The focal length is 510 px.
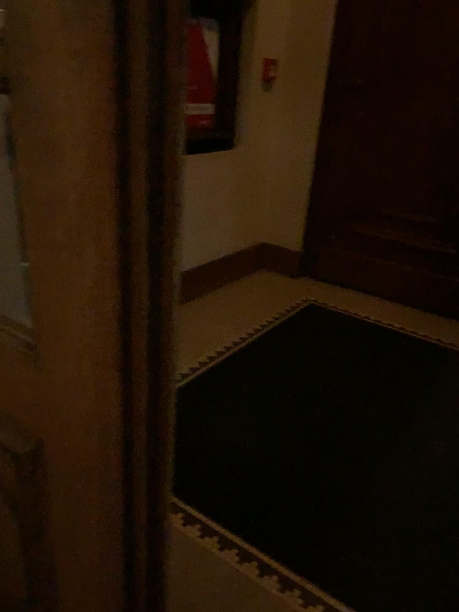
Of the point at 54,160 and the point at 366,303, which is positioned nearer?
the point at 54,160

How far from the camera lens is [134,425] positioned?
2.04ft

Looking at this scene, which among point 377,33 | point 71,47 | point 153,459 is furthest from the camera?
point 377,33

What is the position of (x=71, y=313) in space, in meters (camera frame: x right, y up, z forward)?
(-0.19, -0.02, 0.61)

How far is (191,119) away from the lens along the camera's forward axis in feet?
10.4

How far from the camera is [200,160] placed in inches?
128

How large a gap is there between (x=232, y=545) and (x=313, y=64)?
3.15 meters

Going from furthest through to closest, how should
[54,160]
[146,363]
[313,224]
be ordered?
1. [313,224]
2. [146,363]
3. [54,160]

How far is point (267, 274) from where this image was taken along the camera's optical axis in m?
4.04

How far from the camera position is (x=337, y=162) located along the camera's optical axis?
3711 millimetres

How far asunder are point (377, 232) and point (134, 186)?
341 cm

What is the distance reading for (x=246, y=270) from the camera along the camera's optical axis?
4.02 metres

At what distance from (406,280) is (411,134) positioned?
1.00 m

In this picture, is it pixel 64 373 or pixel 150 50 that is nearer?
pixel 150 50

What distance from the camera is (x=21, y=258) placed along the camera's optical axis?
2.33 metres

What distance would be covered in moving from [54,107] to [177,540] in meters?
1.53

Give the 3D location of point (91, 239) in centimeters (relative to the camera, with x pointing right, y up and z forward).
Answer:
(-15, 7, 55)

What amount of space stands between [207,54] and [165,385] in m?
3.00

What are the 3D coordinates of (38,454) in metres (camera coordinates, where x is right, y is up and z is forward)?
(-0.30, -0.24, 0.80)

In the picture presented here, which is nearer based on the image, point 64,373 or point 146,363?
point 146,363

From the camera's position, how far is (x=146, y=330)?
22.7 inches

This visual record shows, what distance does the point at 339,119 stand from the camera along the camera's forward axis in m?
3.61

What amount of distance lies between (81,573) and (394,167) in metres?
3.30
